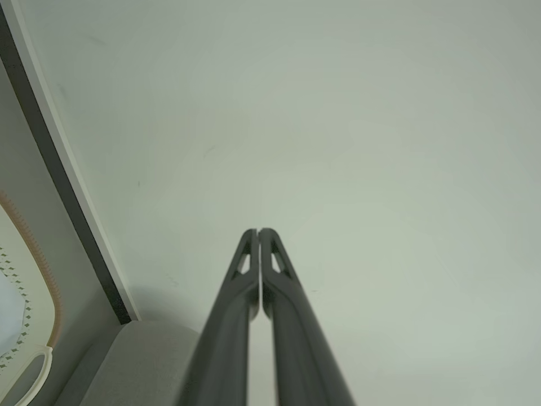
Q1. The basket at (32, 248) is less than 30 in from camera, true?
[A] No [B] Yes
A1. B

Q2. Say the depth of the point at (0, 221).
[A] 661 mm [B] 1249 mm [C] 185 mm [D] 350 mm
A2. D

